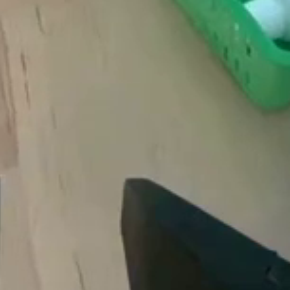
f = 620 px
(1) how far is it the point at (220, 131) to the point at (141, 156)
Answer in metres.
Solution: 0.031 m
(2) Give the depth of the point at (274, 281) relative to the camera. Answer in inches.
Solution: 3.1 in
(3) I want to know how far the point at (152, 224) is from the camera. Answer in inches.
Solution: 4.0 in
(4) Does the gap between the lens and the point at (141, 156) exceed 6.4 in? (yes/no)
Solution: yes
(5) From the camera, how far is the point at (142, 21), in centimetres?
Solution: 26.1 cm
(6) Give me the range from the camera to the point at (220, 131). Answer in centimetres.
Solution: 23.9 cm
